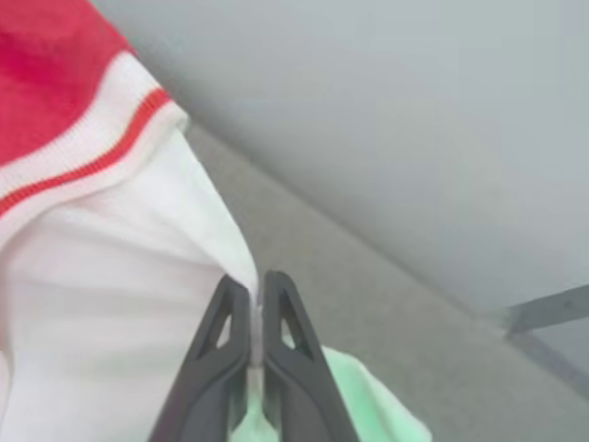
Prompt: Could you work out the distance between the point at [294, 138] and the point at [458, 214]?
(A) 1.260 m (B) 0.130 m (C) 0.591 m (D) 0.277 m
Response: (B) 0.130 m

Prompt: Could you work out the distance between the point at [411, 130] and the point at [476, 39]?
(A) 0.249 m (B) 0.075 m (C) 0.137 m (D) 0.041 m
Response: (B) 0.075 m

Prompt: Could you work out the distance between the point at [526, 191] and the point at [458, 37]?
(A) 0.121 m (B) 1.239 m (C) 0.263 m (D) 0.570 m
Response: (A) 0.121 m

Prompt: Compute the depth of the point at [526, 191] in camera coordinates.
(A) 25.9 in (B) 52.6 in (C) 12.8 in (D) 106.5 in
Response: (C) 12.8 in

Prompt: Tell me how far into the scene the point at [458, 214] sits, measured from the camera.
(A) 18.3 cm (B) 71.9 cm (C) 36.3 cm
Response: (C) 36.3 cm

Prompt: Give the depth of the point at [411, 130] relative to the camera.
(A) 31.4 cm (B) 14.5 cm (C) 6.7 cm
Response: (A) 31.4 cm

